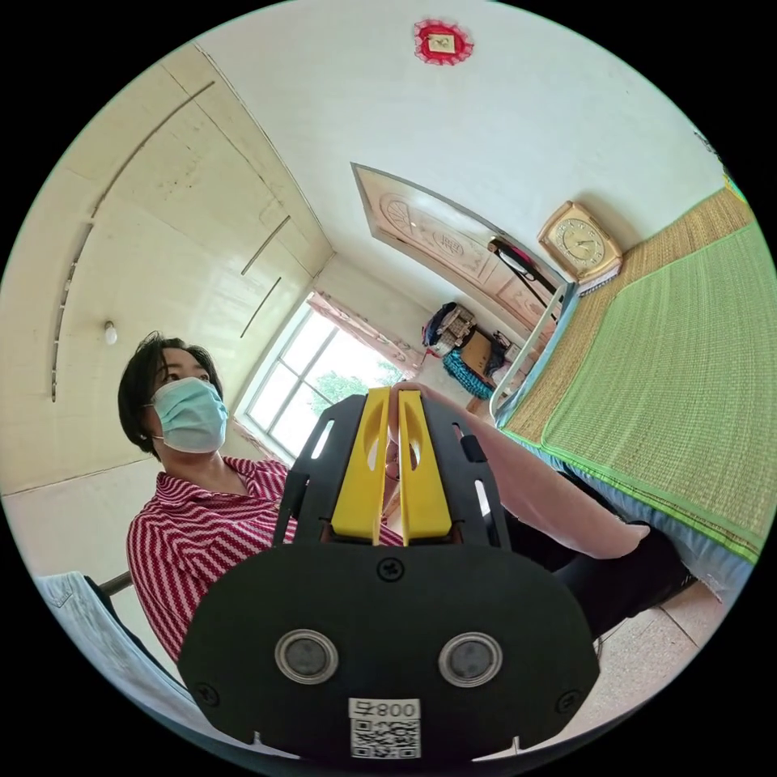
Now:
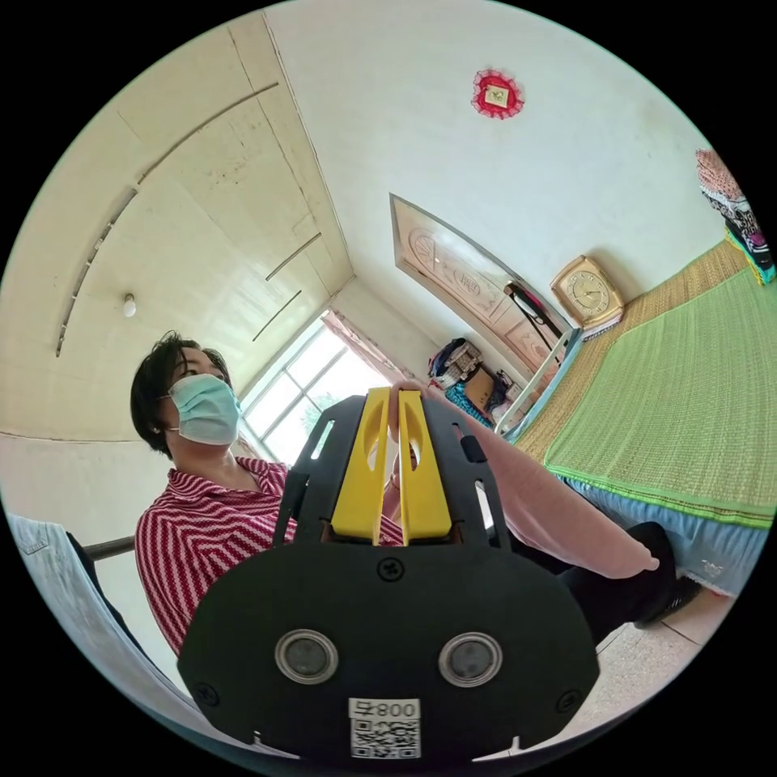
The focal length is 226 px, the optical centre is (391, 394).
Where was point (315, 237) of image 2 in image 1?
[284, 221]
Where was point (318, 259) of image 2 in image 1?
[293, 242]
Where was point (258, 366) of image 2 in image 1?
[252, 360]
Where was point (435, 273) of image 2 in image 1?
[414, 238]
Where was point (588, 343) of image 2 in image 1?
[585, 299]
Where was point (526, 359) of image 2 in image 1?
[522, 318]
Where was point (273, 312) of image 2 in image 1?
[256, 305]
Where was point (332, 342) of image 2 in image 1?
[322, 324]
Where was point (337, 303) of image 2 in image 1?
[321, 284]
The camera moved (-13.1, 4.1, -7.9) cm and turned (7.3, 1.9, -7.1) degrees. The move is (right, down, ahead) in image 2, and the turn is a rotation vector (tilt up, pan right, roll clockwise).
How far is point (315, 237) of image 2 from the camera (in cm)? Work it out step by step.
In image 1: (284, 221)
Lens distortion: too large to triangulate
Depth ≈ 230.5 cm
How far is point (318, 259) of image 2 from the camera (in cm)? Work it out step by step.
In image 1: (293, 242)
Lens distortion: too large to triangulate
Depth ≈ 265.6 cm
